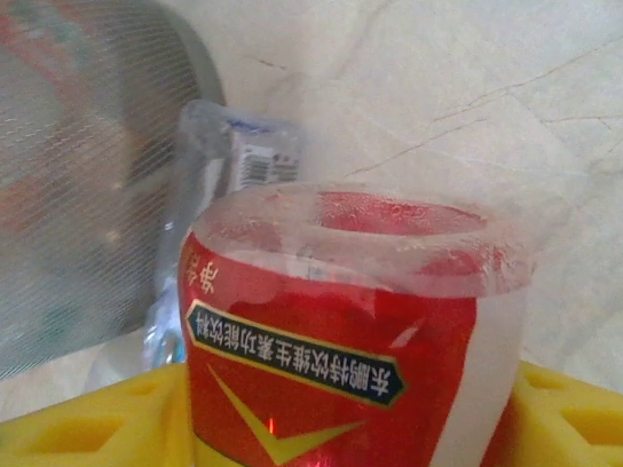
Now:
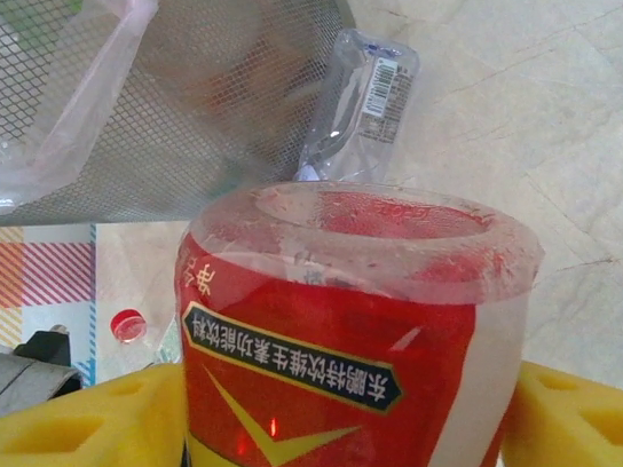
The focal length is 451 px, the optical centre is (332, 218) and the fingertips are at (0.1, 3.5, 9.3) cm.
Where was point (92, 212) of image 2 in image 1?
out of view
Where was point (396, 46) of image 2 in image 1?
[270, 120]
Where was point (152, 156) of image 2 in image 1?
out of view
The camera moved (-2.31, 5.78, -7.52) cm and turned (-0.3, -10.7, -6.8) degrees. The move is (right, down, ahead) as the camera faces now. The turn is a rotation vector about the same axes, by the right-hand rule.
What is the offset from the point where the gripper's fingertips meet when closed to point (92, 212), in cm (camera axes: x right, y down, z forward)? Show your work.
Match in image 1: out of view, so can't triangulate
Depth ~ 25.9 cm
Right of the camera = (x - centre x) * depth / focal length = (92 - 332) * 25.9 / 451 = -13.8 cm
Down from the camera = (y - centre y) * depth / focal length = (212 - 218) * 25.9 / 451 = -0.3 cm
From the fingertips = (right, down, depth) - fingertips = (-13.8, -0.3, 25.9) - (0.1, 3.5, 9.3) = (-13.9, -3.8, 16.6) cm
Between the fingers? no
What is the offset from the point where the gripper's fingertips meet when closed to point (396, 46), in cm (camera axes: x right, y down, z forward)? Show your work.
Match in image 1: (270, 120)
Lens distortion: small
Corrected for the turn = (270, 120) rotated by (0.3, 10.7, 6.8) degrees = (367, 116)
Disparity in y = 116 - 46 = 70 px
Pixels from centre = 116 - 218 = -102 px
Depth = (focal length * move down - pixels from centre * move ahead) / disparity = (451 * 5.78 - (-102) * (-7.52)) / 70 = (2606.78 - 767.04) / 70 = 1839.74 / 70 = 26.3 cm
Right of the camera = (x - centre x) * depth / focal length = (396 - 332) * 26.3 / 451 = 3.7 cm
Down from the camera = (y - centre y) * depth / focal length = (46 - 218) * 26.3 / 451 = -10.0 cm
From the fingertips = (right, down, depth) - fingertips = (3.7, -10.0, 26.3) - (0.1, 3.5, 9.3) = (3.6, -13.5, 17.0) cm
Between the fingers? no
